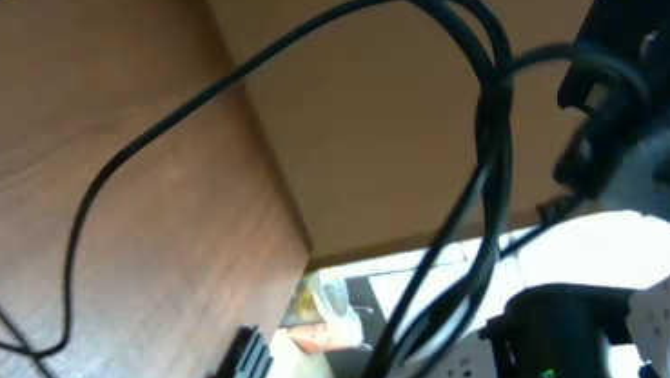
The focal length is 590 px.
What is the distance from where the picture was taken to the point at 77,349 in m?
0.496

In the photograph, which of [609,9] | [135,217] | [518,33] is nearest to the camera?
[609,9]

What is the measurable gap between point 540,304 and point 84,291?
391 millimetres

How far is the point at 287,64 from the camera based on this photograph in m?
1.018

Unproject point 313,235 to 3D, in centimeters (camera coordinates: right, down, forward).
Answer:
(-4.5, 8.9, 112.8)

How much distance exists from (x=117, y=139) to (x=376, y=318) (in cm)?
250.4

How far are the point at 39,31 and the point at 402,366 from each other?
1.564ft

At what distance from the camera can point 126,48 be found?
712mm

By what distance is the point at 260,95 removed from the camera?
1048 mm

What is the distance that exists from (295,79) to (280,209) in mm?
225

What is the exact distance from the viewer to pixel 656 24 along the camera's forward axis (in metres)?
0.189

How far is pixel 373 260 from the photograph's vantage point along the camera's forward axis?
44.20 inches

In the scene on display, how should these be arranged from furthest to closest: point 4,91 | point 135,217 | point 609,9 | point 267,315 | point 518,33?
point 518,33 → point 267,315 → point 135,217 → point 4,91 → point 609,9

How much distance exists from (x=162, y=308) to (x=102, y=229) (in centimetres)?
11.7

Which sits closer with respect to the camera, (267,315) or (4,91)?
(4,91)

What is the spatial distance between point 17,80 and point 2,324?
23.2 cm

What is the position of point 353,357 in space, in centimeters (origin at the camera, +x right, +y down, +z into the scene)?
(8.7, 86.6, 303.5)

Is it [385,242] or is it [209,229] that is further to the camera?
[385,242]

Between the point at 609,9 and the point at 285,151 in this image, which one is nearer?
the point at 609,9

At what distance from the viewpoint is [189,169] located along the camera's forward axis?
775mm

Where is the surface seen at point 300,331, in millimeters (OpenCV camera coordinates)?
(-166, 670, 2747)

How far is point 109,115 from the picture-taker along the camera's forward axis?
64.4 cm

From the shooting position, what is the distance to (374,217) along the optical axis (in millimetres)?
1090
